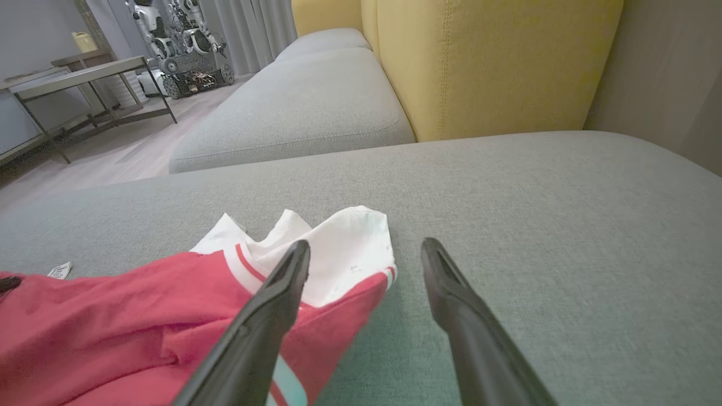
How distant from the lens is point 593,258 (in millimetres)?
202

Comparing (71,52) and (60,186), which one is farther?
(71,52)

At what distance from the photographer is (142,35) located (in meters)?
2.809

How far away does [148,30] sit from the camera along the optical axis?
2.729 meters

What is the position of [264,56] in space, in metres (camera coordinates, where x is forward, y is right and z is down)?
(3.265, -1.150, -2.016)

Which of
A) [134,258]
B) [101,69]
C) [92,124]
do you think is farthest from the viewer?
[92,124]

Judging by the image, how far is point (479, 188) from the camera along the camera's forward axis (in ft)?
0.930

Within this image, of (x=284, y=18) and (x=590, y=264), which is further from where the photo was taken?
(x=284, y=18)

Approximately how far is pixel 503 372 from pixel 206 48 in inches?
145.39

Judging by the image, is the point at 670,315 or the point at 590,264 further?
the point at 590,264

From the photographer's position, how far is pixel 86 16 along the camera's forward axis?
2339mm

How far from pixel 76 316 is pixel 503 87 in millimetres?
590

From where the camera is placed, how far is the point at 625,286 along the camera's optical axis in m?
0.182

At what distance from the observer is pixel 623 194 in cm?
25.6

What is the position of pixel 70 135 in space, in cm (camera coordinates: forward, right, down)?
(224.0, -246.5, -77.1)

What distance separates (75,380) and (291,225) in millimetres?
157

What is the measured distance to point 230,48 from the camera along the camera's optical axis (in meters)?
3.190

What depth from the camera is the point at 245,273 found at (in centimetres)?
18.2

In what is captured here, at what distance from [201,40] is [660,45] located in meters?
3.549

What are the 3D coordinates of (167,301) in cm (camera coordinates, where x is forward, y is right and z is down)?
(16.7, -11.8, 4.6)

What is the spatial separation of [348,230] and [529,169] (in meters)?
0.226

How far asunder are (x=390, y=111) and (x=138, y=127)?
2.421 meters

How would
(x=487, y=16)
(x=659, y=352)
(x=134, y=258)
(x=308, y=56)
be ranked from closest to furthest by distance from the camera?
1. (x=659, y=352)
2. (x=134, y=258)
3. (x=487, y=16)
4. (x=308, y=56)
